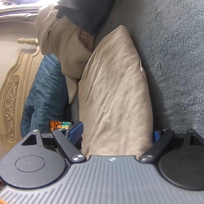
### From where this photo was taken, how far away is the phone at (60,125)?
~25.3 inches.

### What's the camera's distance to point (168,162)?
~1.9 inches.

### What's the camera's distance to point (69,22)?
~11.8 inches.

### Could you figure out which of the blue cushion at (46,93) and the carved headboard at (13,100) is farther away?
The carved headboard.

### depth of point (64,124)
~25.5 inches.

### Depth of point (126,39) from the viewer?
~6.6 inches.

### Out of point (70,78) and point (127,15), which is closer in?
Point (127,15).

